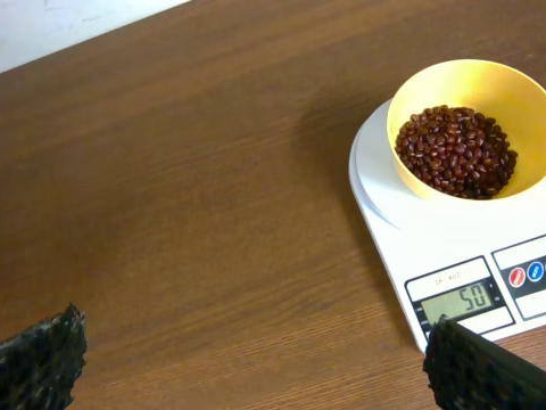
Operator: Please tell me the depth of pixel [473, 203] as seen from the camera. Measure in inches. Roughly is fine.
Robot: I'd say 10 in.
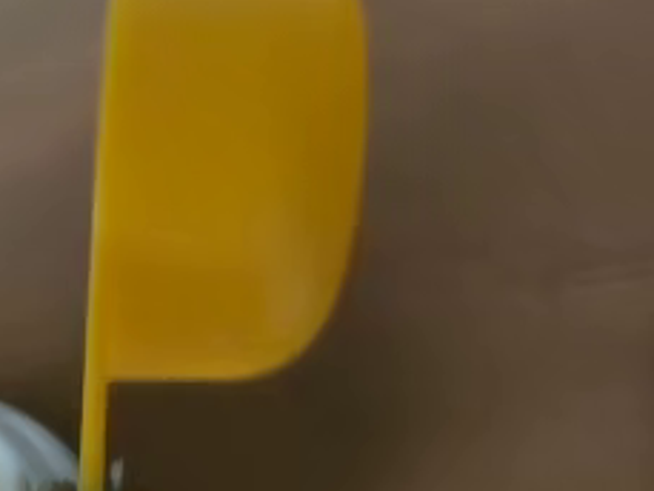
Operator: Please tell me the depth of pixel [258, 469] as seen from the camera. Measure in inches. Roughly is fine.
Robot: I'd say 12 in.
